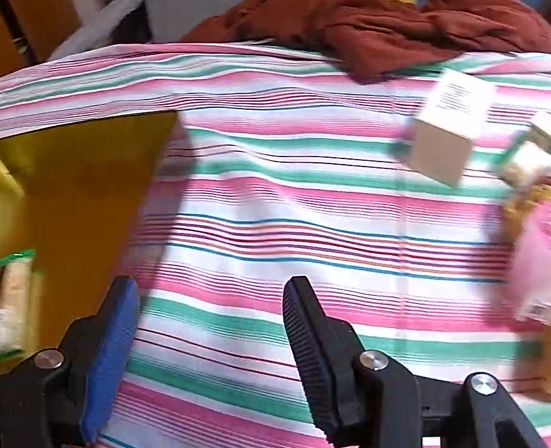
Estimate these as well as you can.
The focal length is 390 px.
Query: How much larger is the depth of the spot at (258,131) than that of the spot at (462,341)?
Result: 0.157 m
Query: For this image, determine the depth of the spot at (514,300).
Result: 0.215 m
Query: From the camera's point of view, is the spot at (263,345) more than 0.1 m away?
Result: yes
